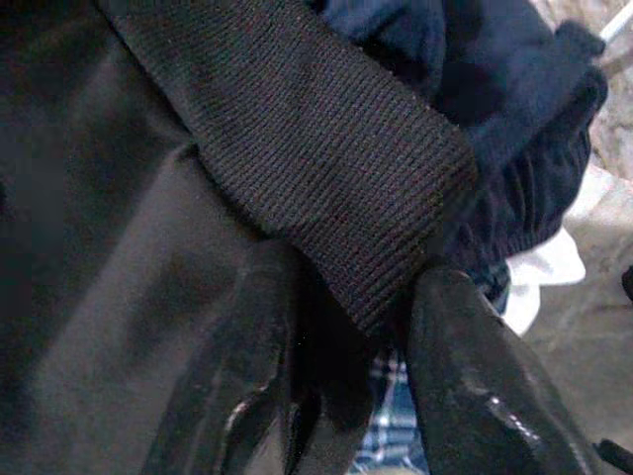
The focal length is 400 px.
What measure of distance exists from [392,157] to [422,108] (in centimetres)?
1.5

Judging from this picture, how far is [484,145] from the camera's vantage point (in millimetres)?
101

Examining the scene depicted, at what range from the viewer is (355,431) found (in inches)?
3.91

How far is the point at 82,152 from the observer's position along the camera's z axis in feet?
0.370

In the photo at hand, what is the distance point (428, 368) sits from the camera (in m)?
0.069

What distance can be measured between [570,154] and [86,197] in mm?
155

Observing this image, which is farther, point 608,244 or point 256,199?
point 608,244

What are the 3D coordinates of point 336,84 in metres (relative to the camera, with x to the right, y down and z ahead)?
(0.005, -0.037, 0.096)

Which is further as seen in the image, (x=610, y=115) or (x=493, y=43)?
(x=610, y=115)

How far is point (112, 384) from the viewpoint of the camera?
0.097 meters

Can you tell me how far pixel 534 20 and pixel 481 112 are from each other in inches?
1.92

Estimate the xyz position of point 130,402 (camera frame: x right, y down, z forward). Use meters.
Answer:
(-0.046, 0.040, 0.096)

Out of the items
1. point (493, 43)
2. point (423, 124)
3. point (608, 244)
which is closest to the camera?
point (423, 124)

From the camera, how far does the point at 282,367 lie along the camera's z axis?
2.37 inches

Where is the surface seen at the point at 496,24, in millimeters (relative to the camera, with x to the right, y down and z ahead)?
(54, -65, 119)

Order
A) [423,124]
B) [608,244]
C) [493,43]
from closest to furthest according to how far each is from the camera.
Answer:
[423,124] → [493,43] → [608,244]

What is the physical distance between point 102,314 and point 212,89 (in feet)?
0.214

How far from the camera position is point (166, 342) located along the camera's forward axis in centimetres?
9.9

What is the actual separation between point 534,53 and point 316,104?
2.78 inches

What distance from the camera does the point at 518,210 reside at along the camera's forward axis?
123 millimetres

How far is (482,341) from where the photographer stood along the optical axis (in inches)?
2.41

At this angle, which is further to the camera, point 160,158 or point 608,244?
point 608,244

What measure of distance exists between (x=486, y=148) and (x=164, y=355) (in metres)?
0.097
